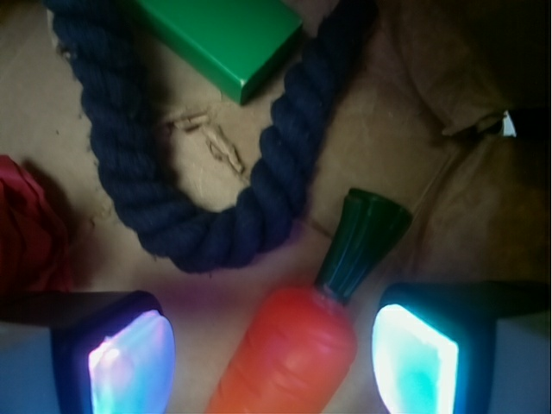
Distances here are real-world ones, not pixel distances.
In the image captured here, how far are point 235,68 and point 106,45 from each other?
3.5 centimetres

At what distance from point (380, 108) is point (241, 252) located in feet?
0.22

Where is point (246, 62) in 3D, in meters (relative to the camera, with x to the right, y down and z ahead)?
(-0.005, -0.042, 0.079)

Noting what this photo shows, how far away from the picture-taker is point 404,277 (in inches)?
3.68

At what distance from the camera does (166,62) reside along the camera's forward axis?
9.0 cm

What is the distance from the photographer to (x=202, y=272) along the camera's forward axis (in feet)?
0.27

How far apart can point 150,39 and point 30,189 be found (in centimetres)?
6.1

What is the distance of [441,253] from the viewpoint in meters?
0.09

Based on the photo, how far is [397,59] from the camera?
9.1cm

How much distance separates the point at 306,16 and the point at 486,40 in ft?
0.18

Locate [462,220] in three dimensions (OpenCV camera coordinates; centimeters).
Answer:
(6.7, 0.3, 9.2)

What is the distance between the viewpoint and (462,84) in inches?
3.04

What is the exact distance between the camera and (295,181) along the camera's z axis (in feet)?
0.28

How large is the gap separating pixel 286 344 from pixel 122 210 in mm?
58

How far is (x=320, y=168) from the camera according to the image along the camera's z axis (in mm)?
93

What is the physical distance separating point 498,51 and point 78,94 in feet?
0.40

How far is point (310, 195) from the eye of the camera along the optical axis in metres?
0.09

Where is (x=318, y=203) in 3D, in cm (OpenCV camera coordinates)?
(1.8, -0.3, 9.3)
